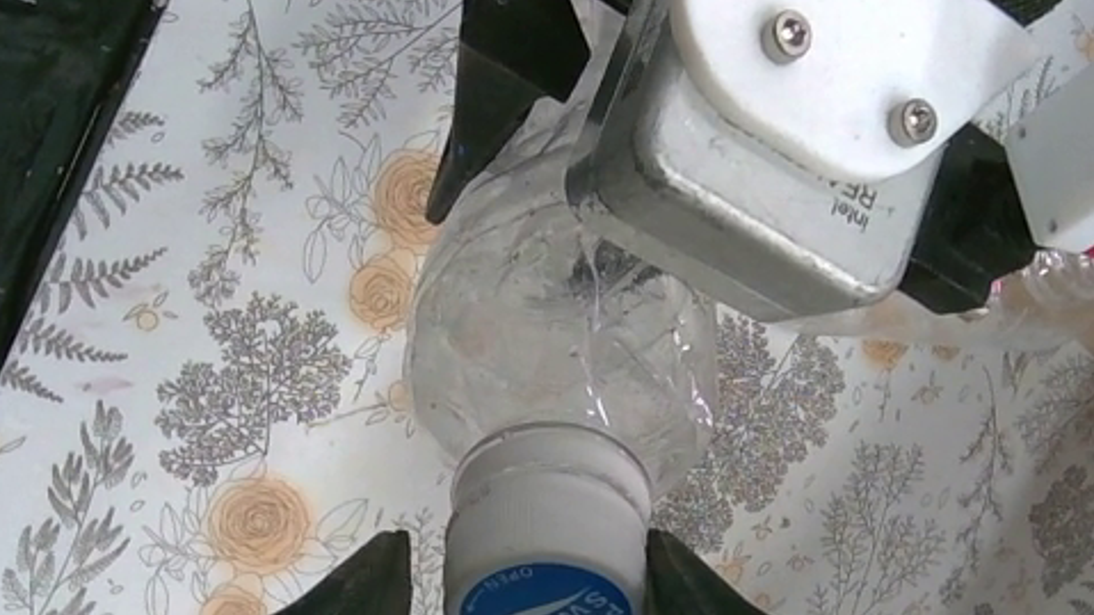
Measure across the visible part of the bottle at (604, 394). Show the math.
Physical size ~ 5.5 cm
Edges: (412, 394), (713, 394)
Size in pixels = 713 - 412 = 301 px
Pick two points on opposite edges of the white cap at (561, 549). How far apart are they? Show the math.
Physical size ~ 2.9 cm
Edges: (446, 542), (644, 554)
Size in pixels = sqrt((644 - 446)**2 + (554 - 542)**2) = 198 px
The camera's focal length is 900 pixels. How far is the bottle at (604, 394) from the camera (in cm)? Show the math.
Depth = focal length * physical size / size in pixels = 900 * 5.5 / 301 = 16.4 cm
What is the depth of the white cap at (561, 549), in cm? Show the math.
Depth = focal length * physical size / size in pixels = 900 * 2.9 / 198 = 13.2 cm
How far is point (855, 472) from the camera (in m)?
0.45
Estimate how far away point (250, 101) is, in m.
0.34
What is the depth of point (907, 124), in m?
0.11
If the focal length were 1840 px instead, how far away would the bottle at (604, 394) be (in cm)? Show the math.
Depth = focal length * physical size / size in pixels = 1840 * 5.5 / 301 = 33.6 cm
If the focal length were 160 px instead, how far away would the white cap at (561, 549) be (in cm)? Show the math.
Depth = focal length * physical size / size in pixels = 160 * 2.9 / 198 = 2.3 cm
